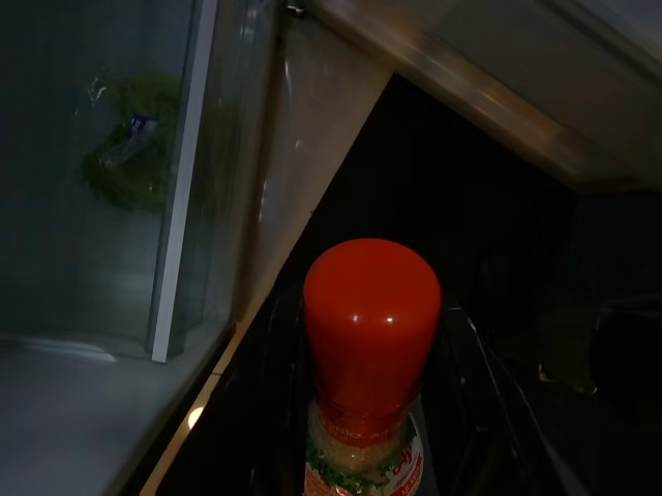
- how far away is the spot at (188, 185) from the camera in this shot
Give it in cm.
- 29.6 cm
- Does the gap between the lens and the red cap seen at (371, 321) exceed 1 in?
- yes
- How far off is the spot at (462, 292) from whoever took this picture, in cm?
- 64.0 cm
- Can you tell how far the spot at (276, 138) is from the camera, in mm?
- 619 mm
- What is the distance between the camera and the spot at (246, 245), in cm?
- 61.1 cm
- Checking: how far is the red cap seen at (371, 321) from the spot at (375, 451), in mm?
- 45 mm
